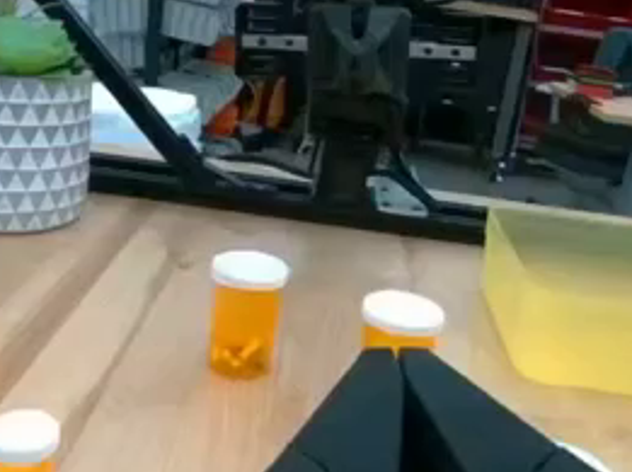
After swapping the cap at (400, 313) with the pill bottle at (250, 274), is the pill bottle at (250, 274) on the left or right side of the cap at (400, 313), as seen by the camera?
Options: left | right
right

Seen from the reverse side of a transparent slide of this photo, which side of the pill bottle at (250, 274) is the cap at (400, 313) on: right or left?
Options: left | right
left

